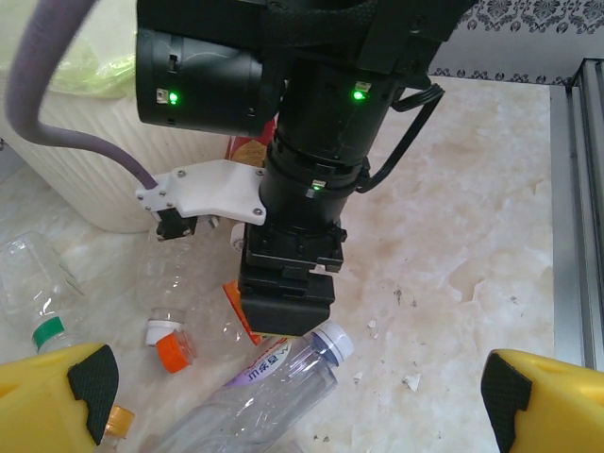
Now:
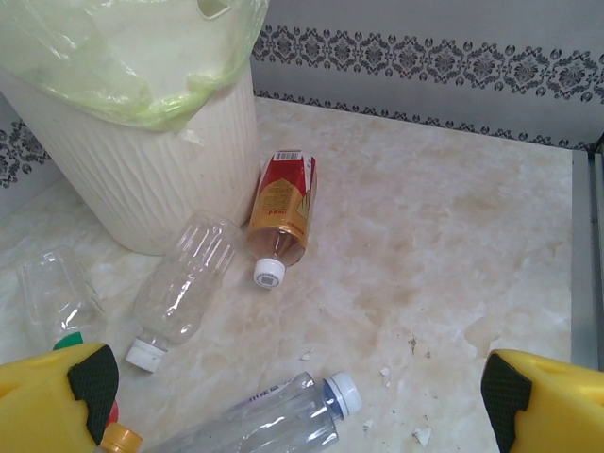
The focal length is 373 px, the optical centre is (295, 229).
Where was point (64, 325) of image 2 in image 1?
[41, 311]
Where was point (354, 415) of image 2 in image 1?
[344, 369]
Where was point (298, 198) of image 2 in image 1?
hidden
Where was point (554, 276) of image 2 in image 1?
[535, 214]
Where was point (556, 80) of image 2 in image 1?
[530, 12]
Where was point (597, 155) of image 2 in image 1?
[575, 88]
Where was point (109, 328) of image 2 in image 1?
[92, 310]
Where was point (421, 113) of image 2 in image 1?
hidden
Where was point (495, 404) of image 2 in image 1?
on the gripper
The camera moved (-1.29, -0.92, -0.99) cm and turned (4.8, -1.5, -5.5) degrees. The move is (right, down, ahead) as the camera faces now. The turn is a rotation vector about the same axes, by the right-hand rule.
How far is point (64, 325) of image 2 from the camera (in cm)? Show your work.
Match in image 1: (41, 311)
Lens distortion: small
Without the rotation = (41, 311) rotated by (-4.8, 1.5, 5.5) degrees = (42, 318)
Shift in x = 42 - 64 = -22 px
Pixels from centre = 42 - 295 = -253 px
Depth = (focal length · move right - pixels from centre · move ahead) / shift = (373 · (-1.29) - (-253) · (-0.99)) / (-22) = (-481.17 - 250.47) / (-22) = -731.64 / (-22) = 33.3 cm
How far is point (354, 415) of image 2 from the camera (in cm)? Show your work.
Match in image 1: (344, 369)
Lens distortion: small
Without the rotation = (344, 369) rotated by (-4.8, 1.5, 5.5) degrees = (340, 411)
Shift in x = 340 - 354 = -14 px
Pixels from centre = 340 - 295 = 45 px
Depth = (focal length · move right - pixels from centre · move ahead) / shift = (373 · (-1.29) - 45 · (-0.99)) / (-14) = (-481.17 - (-44.55)) / (-14) = -436.62 / (-14) = 31.2 cm
